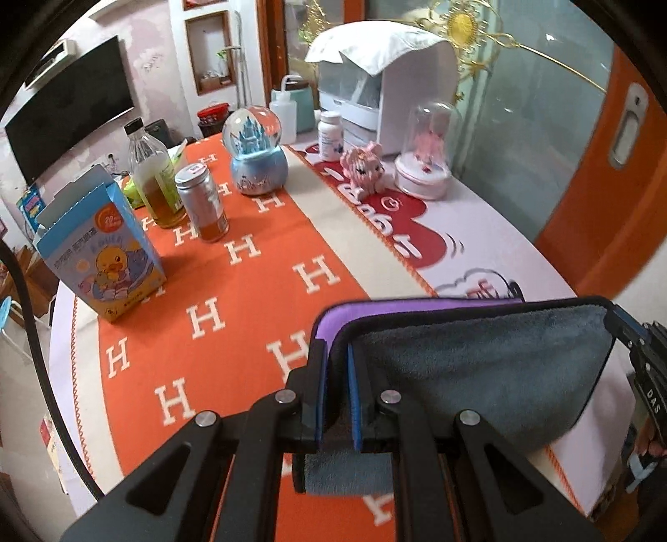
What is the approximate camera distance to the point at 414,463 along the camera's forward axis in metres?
0.047

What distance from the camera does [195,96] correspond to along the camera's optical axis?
1.226 meters

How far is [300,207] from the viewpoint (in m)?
0.397

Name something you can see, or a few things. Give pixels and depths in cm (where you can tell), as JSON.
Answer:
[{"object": "yellow duck", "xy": [101, 259]}, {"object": "pink block-built toy", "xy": [364, 166], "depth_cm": 37.1}, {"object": "silver-lidded tin", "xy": [202, 204], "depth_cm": 30.3}, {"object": "blue castle snow globe", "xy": [254, 154], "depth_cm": 36.5}]

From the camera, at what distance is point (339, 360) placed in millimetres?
109

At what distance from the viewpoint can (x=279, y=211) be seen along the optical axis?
39.2 centimetres

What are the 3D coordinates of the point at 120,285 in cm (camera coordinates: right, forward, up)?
(-28.0, 25.4, -0.4)

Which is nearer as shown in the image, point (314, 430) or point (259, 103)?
point (314, 430)

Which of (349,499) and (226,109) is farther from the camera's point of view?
(226,109)

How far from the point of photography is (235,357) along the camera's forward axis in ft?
0.842

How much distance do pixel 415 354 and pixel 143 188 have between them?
42.9 cm

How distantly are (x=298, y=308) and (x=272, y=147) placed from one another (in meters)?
0.271

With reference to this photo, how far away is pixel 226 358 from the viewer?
0.838 feet

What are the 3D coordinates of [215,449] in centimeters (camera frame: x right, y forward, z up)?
(-3.3, 5.5, -4.7)

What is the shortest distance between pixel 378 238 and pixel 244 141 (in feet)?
0.875

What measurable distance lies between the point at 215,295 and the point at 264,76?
4.554 ft

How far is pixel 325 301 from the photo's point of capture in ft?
0.977

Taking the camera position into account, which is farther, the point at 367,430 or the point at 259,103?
the point at 259,103
